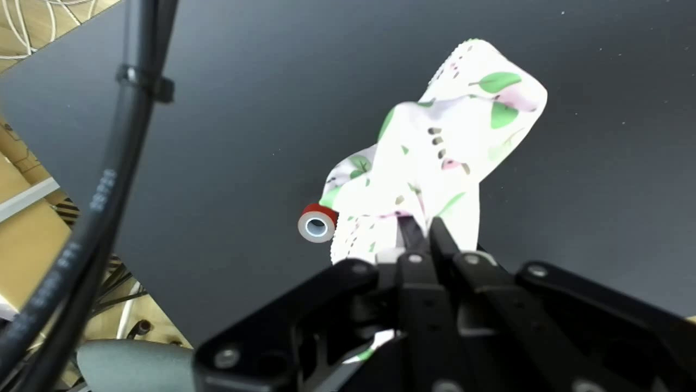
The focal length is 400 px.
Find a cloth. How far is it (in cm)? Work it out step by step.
Position in the image: (450, 134)
Opposite edges: (384, 121), (479, 215)
Size in pixels = sqrt((479 - 384)^2 + (215 - 121)^2) = 134 px
Physical size ≈ 6.3 cm
Depth = focal length * physical size / size in pixels = 400 * 6.3 / 134 = 18.8 cm
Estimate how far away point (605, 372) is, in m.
0.074
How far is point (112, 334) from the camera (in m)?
1.656
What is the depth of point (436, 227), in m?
0.156
